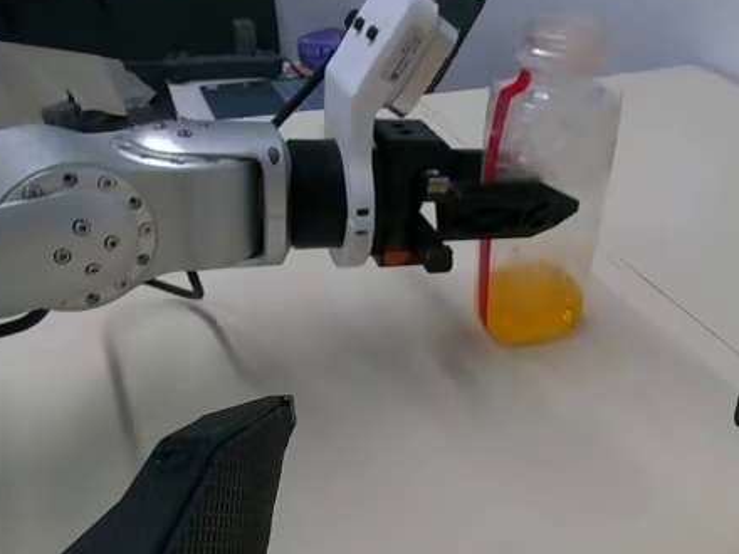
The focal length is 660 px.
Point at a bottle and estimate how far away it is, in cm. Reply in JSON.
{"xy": [553, 118], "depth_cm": 28.4}
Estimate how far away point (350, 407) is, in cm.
31.7
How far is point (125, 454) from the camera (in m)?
0.287
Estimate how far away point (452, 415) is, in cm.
31.7
